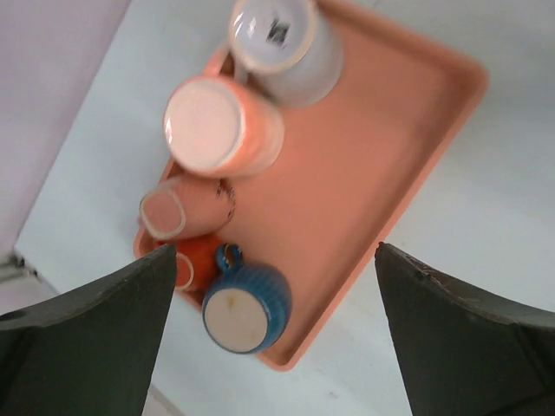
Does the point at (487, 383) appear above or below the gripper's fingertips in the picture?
below

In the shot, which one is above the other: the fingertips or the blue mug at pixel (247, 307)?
the fingertips

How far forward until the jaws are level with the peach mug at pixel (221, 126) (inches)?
5.4

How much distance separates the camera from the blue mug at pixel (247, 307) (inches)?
11.9

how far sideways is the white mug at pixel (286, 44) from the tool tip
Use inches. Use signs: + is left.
-0.3

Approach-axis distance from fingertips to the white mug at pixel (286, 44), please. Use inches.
6.4

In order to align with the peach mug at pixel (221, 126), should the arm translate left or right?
left

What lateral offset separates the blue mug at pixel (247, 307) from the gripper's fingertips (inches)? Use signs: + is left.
+1.1

